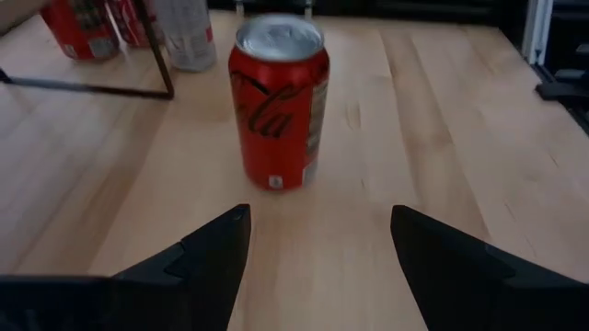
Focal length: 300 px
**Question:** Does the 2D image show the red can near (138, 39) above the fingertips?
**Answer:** Yes.

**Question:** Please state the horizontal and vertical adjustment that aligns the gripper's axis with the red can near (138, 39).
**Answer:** In the gripper's own frame, pointing the fingers straight at the red can near (138, 39) calls for a shift of 0.22 meters to the left and 0.08 meters up.

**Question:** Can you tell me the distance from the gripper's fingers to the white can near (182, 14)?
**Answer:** My estimate: 0.30 meters.

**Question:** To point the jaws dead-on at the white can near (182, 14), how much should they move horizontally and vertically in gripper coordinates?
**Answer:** You'd move 0.13 meters to the left and 0.10 meters up.

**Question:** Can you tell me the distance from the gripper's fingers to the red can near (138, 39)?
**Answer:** My estimate: 0.40 meters.

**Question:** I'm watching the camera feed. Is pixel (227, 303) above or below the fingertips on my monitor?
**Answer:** In the picture, pixel (227, 303) is below the fingertips.

